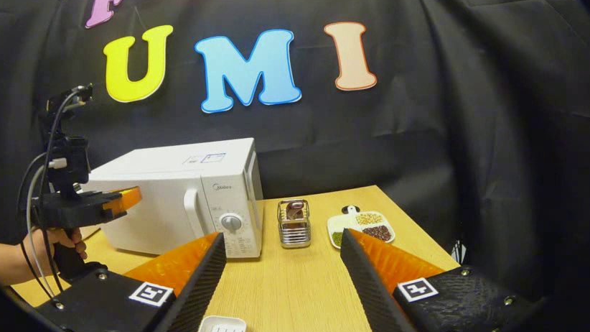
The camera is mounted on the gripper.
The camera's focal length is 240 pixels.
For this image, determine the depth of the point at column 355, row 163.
Somewhere near 80 cm.
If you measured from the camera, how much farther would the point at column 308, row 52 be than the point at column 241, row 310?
by 37 cm
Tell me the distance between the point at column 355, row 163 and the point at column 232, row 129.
Close to 45 cm.
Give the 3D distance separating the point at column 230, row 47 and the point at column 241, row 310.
Straight line: 83 cm.
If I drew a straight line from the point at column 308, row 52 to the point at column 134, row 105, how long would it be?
67 cm or so.
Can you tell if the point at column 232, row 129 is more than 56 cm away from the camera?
yes
